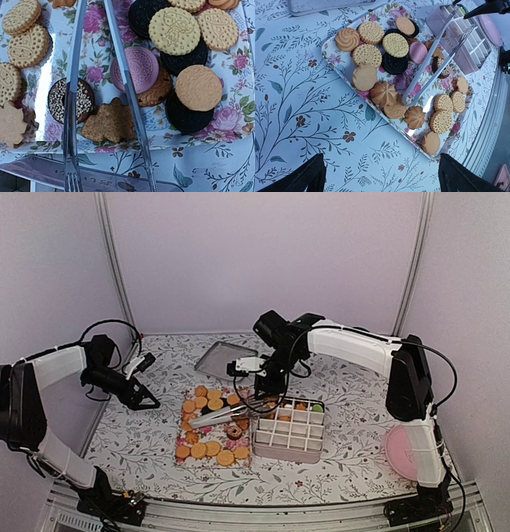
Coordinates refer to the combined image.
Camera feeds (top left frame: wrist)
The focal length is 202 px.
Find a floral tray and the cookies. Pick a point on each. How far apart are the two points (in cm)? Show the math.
Floral tray: at (233, 63), depth: about 19.9 cm
Cookies: at (173, 30), depth: about 17.1 cm
Gap in the image plane: about 7.1 cm
Depth gap = 19.9 - 17.1 = 2.8 cm
Distance = sqrt(gap in the image plane^2 + depth gap^2) = sqrt(7.1^2 + 2.8^2) = 7.6 cm
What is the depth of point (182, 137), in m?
0.186
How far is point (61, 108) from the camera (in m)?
0.165
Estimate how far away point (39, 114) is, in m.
0.178
